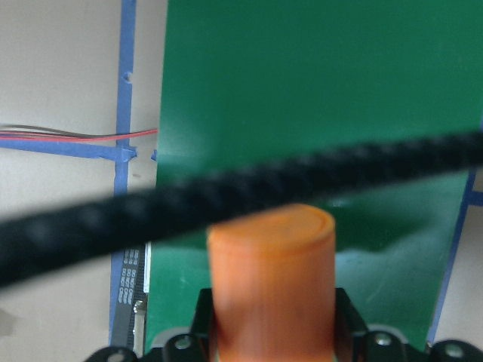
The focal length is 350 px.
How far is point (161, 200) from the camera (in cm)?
14.1
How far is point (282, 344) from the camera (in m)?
0.132
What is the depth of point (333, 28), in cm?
15.9
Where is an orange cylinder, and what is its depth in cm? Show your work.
Position in the image: (272, 256)
Edges: (212, 283), (333, 283)
Size in pixels = 333 - 212 = 121 px
True size ≈ 4.8 cm
Depth = focal length * true size / size in pixels = 350 * 4.8 / 121 = 13.9 cm
